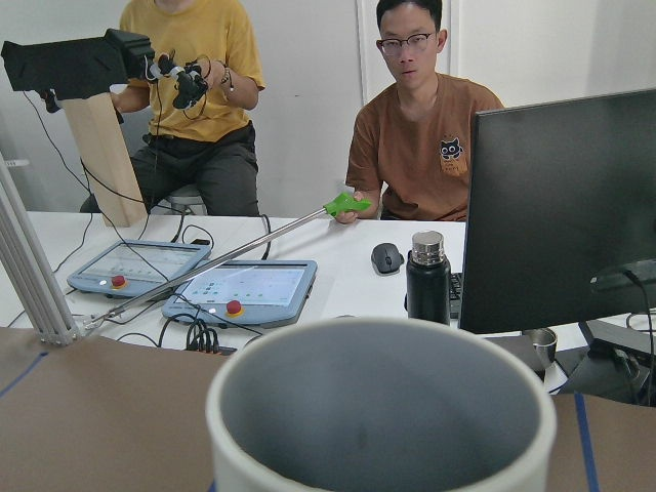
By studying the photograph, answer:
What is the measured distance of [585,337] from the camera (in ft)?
2.457

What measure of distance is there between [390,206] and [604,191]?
1.068 m

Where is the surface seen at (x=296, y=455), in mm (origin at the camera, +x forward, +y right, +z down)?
(150, -10, 67)

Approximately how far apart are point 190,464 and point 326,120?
2.148 m

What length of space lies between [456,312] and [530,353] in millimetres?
188

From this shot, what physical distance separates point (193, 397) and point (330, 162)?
2065 mm

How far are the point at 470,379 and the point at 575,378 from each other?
0.656 m

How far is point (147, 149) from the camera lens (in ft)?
5.768

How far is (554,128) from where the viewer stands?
0.518m

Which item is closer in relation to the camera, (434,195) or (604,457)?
(604,457)

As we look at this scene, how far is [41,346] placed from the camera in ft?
2.610

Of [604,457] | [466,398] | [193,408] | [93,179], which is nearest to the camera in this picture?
[466,398]

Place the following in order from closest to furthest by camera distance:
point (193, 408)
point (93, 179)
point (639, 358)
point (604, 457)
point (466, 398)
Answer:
point (466, 398) < point (604, 457) < point (193, 408) < point (639, 358) < point (93, 179)

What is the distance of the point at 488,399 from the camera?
0.443 ft

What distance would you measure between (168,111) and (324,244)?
0.872 meters

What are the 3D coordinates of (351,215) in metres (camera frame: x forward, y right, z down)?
(1.311, 0.060, -0.079)

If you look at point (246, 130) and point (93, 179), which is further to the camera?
point (246, 130)

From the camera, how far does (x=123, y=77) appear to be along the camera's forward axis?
123.0 centimetres

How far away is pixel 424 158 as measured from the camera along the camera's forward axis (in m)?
1.498

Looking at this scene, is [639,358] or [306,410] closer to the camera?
[306,410]

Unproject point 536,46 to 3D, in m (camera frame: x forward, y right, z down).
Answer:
(2.108, 0.923, -0.882)

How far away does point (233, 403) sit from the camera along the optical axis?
125 millimetres

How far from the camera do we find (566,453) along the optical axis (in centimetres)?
52.3
